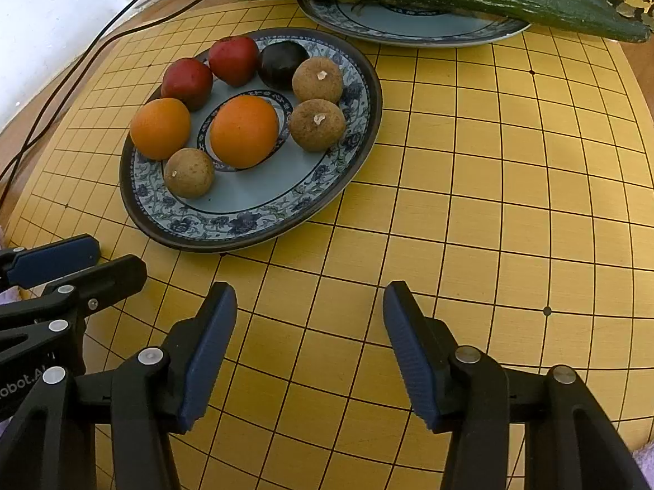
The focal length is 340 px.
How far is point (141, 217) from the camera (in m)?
0.156
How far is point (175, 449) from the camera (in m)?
0.112
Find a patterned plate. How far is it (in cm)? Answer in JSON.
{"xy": [368, 20], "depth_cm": 20.0}
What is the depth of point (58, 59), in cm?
32.1
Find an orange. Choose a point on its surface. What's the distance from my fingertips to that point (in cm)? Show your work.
Where the fingertips would meet: at (314, 294), depth ≈ 12.9 cm
Orange: at (243, 131), depth ≈ 14.5 cm
Forward = object depth - fingertip depth = 14.5 - 12.9 = 1.6 cm
Right of the fingertips ≈ -3.1 cm
Down from the fingertips ≈ -6.6 cm
Straight-line distance = √(forward² + right² + down²) = √(1.6² + (-3.1)² + (-6.6)²) = 7.5 cm
